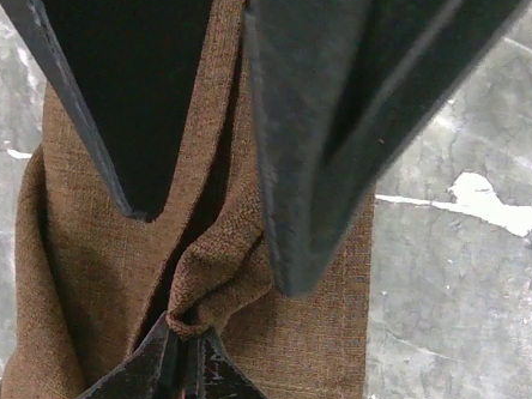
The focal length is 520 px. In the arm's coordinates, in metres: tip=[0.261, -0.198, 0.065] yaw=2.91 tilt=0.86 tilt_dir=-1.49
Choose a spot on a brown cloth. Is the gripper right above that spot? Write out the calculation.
Brown cloth: at (112, 271)
Going straight down, the gripper lands at: (238, 299)
Gap right in the image ≈ -0.048 m
Gap up in the image ≈ 0.009 m
Image right, in the arm's axes = (cos(yaw), sin(yaw)) = (cos(2.91), sin(2.91)) = (-0.973, 0.230)
Image up, in the arm's axes = (-sin(yaw), cos(yaw)) = (-0.230, -0.973)
Move = gap right × image right + gap up × image up = -0.048 × (-0.973, 0.230) + 0.009 × (-0.230, -0.973) = (0.045, -0.020) m
New position = tip + move = (0.261, -0.198) + (0.045, -0.020) = (0.306, -0.218) m
Length of the move = √(0.045² + (-0.020)²) = 0.049 m
Lined up (within 0.02 m)? 0.049 ≥ 0.02, so no
